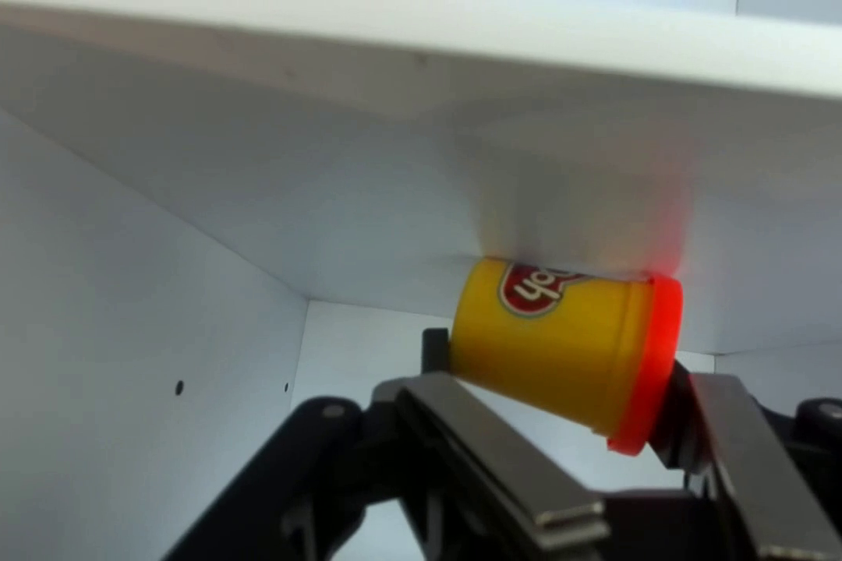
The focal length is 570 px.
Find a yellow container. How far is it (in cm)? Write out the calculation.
Location: (565, 336)
Edges: (456, 313), (670, 372)
Size in pixels = sqrt((670 - 456)**2 + (372 - 313)**2) = 222 px
Physical size ~ 5.6 cm
Distance from the camera = focal length * physical size / size in pixels = 570 * 5.6 / 222 = 14.4 cm
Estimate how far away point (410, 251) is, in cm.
17.5
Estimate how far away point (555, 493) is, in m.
0.081
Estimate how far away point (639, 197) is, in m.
0.105
